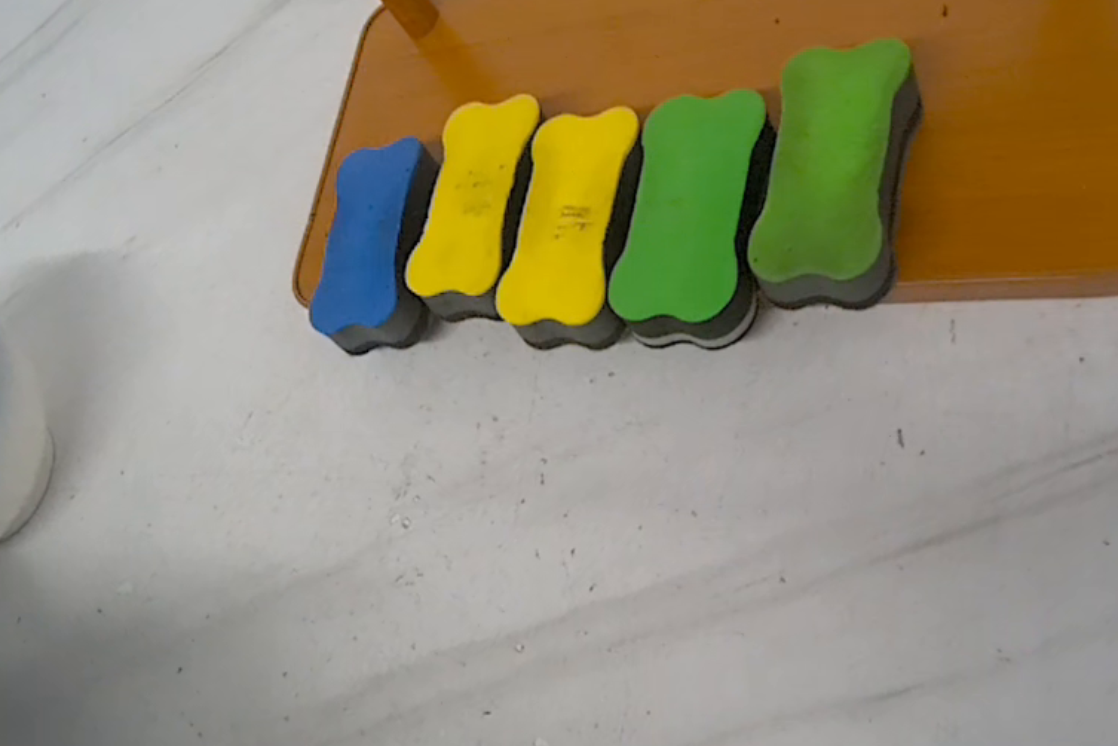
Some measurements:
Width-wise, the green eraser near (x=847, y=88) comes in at 3.5 centimeters.
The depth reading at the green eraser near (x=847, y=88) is 28.1 centimeters.
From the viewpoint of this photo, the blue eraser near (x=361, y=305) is 33.8 centimeters away.
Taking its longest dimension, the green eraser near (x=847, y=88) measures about 7.1 centimeters.
